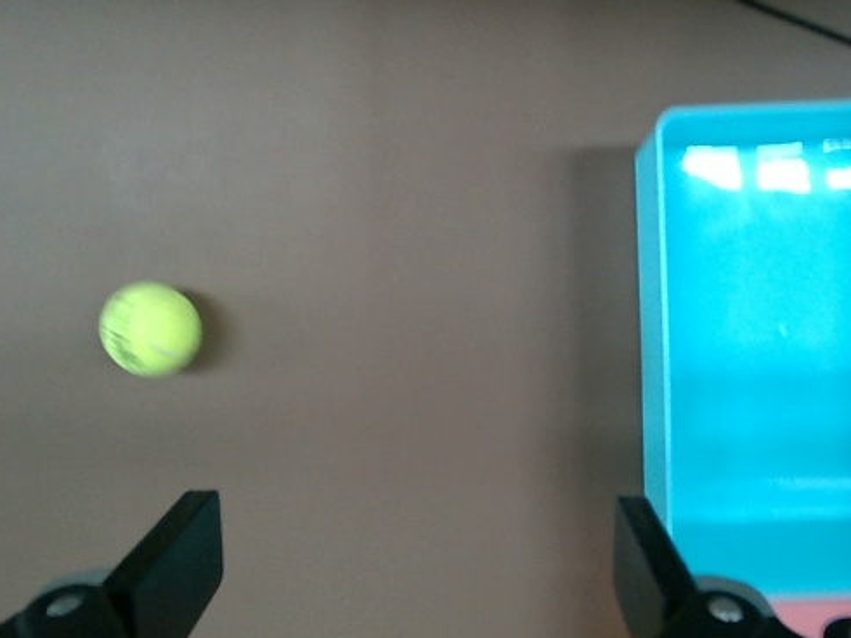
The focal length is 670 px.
Planning a pinch grasp on the ball: how wide is it? Use a full sentence. From the image, the width of the ball is estimated at 7.3cm.
Camera distance of the ball? Use a full sentence. The distance from the camera to the ball is 46.7cm.
